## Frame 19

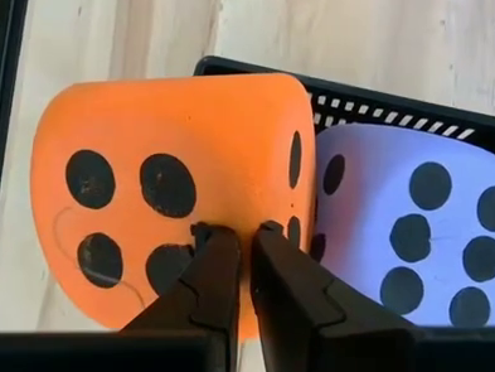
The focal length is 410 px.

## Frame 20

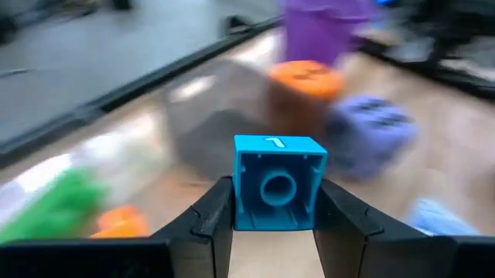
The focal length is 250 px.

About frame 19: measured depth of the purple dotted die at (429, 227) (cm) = 16.9
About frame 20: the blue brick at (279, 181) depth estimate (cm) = 9.5
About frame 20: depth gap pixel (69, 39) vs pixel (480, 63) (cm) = 183.2
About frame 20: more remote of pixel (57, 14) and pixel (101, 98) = pixel (57, 14)
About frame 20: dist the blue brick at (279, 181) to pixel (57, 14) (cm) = 367.7
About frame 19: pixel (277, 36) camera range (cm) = 25.8
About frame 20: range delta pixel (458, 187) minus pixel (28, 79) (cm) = -160.1
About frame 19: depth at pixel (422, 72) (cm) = 25.0
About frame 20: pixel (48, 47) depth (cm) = 226.5
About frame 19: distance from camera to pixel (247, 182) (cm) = 9.9
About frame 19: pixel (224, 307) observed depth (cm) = 6.6
